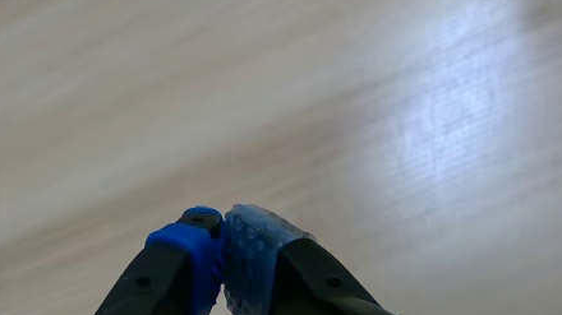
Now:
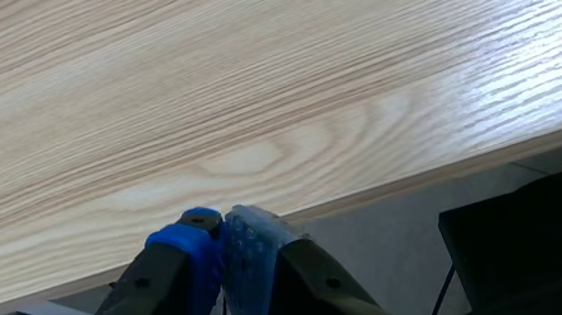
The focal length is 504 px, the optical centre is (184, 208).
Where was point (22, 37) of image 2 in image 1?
[67, 305]
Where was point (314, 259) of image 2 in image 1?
on the gripper
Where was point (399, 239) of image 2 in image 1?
out of view
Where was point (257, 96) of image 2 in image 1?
out of view
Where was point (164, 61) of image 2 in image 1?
out of view
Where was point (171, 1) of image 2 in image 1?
hidden
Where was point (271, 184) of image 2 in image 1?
out of view
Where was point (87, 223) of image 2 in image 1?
out of view
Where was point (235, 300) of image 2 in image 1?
on the gripper
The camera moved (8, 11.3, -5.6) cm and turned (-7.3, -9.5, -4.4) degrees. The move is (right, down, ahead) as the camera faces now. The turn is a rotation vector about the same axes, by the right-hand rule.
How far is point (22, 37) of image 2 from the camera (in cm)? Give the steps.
In image 1: (67, 305)
Lens distortion: small
Corrected for the turn = (67, 305) rotated by (7.3, 9.5, 4.4) degrees = (149, 232)
Shift in y = 232 - 37 = 195 px
Pixels from centre = 232 - 208 = 24 px
Depth = (focal length · move down - pixels from centre · move ahead) / shift = (504 · 11.3 - 24 · (-5.6)) / 195 = (5695.2 - (-134.4)) / 195 = 5829.6 / 195 = 29.9 cm
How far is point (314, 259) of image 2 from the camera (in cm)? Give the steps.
In image 1: it moves with the camera, so can't triangulate
Estimated depth ≈ 9.5 cm
